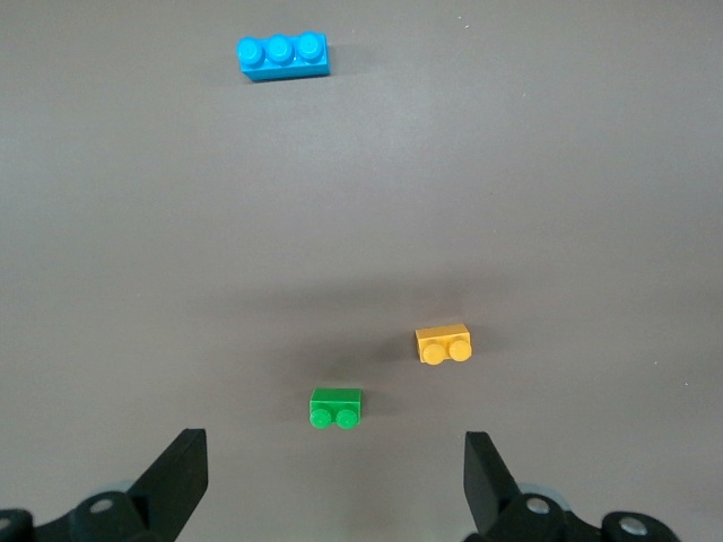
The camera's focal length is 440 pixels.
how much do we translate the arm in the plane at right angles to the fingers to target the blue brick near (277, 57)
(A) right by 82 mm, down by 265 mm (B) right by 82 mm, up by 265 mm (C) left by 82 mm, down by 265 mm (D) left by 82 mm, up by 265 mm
(D)

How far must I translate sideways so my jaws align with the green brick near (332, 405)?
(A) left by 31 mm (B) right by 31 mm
(A)

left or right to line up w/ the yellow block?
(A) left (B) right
(B)

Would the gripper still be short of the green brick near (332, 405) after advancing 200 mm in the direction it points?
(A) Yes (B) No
(A)

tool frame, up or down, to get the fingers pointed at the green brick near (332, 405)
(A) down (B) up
(A)

